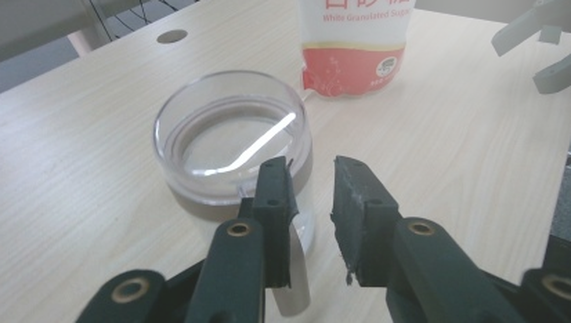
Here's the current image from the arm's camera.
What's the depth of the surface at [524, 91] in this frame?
0.303 meters

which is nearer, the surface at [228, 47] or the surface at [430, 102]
The surface at [430, 102]

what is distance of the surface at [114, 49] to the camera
0.454 meters

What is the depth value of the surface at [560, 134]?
0.260 meters

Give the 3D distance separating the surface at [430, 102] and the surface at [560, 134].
0.110 meters

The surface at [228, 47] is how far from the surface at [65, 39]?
1.508 meters

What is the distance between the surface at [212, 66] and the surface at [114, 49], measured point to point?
0.181 meters

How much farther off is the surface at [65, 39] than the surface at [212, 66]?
1.074 meters

